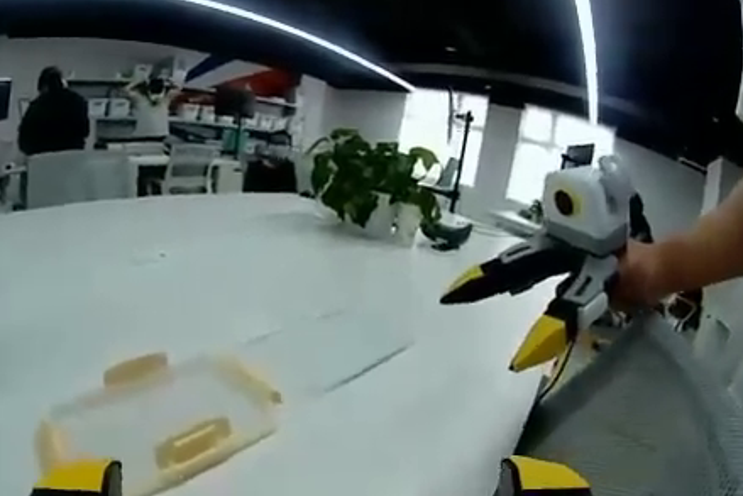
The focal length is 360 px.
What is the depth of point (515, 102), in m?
4.500
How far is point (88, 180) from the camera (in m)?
1.150
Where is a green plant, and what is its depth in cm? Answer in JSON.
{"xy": [356, 170], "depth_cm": 86.4}
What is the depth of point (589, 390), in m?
0.294
